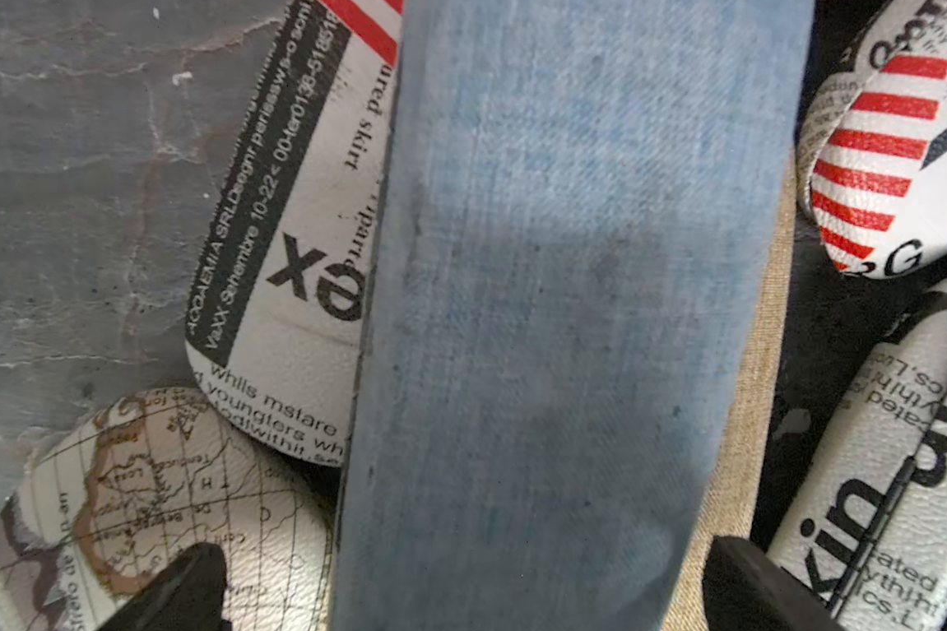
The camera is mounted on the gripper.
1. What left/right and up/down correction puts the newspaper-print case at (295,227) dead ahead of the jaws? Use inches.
1.4 in to the left / 1.8 in up.
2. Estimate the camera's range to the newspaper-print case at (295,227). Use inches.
4.3 in.
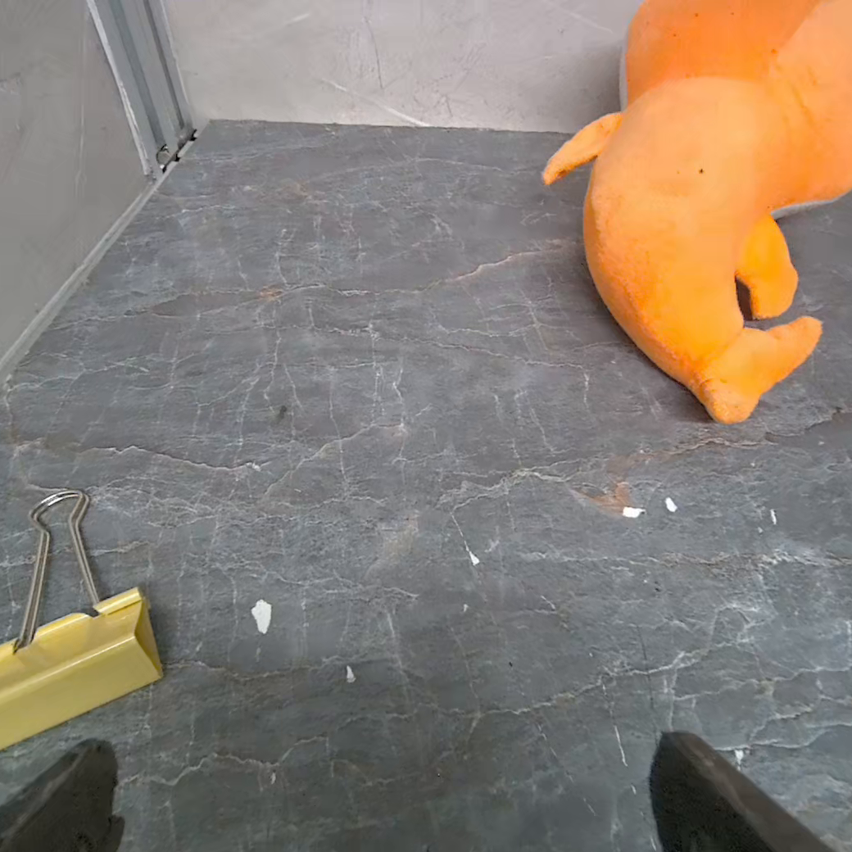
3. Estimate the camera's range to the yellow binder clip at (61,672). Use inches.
6.0 in.
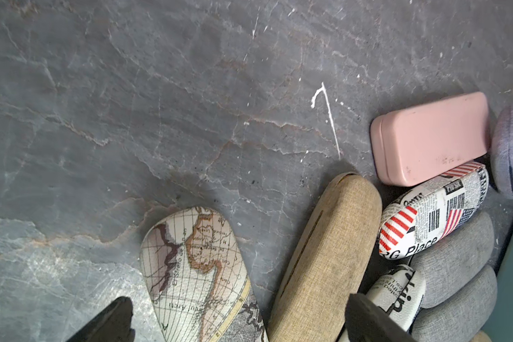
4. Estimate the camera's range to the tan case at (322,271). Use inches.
7.1 in.
